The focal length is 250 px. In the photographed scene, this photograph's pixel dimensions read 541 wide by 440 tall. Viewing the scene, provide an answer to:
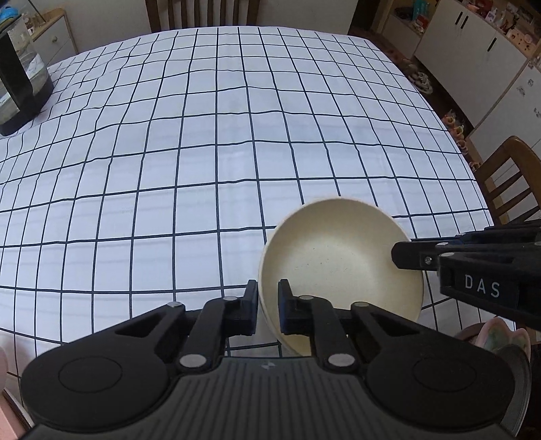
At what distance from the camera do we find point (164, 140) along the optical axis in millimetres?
227

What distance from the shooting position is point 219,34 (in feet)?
1.099

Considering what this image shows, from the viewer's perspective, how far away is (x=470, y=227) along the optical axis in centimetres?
23.1

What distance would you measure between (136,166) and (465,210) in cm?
36.9

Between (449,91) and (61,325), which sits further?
(449,91)

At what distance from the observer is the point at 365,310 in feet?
0.288

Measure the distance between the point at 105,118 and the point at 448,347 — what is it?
34.5cm

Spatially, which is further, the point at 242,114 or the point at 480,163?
the point at 480,163

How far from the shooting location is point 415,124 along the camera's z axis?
29.0 centimetres

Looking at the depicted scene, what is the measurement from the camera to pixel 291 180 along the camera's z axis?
0.223m

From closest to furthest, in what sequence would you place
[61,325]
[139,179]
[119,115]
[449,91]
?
[61,325], [139,179], [119,115], [449,91]

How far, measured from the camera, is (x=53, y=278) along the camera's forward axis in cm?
15.9

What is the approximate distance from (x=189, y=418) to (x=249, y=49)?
41.4 cm

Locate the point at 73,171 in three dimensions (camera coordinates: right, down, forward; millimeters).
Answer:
(-203, -56, 202)

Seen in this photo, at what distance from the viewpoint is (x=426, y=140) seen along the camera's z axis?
27.9 cm

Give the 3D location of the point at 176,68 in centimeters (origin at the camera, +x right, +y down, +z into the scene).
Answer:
(-12.5, -21.4, 28.1)

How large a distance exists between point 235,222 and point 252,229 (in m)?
0.015

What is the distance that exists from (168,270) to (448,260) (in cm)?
18.9

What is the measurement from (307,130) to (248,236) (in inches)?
5.30

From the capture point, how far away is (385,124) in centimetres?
27.7

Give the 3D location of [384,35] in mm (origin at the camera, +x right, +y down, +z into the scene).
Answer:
(1279, -2087, 1976)

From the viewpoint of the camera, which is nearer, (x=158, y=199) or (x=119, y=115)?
(x=158, y=199)

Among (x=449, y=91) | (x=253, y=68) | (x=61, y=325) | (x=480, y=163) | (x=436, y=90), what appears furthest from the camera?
(x=436, y=90)
